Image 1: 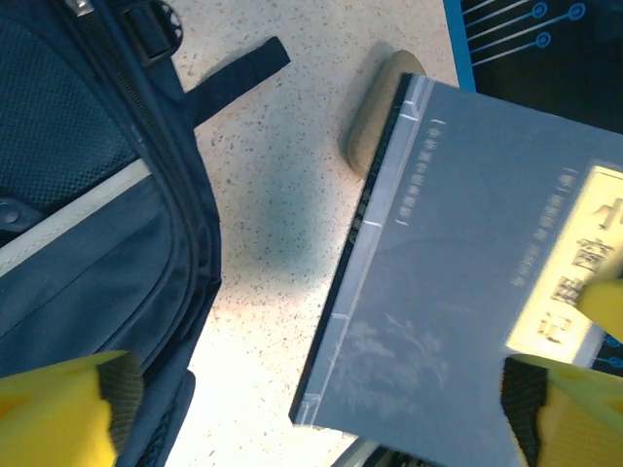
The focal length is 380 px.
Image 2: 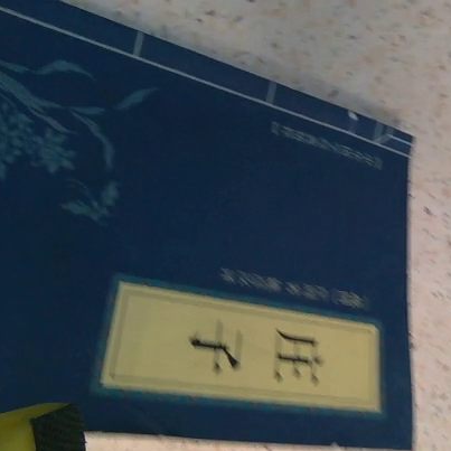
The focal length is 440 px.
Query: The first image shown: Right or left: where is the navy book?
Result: Right.
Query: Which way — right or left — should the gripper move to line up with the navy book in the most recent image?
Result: Left.
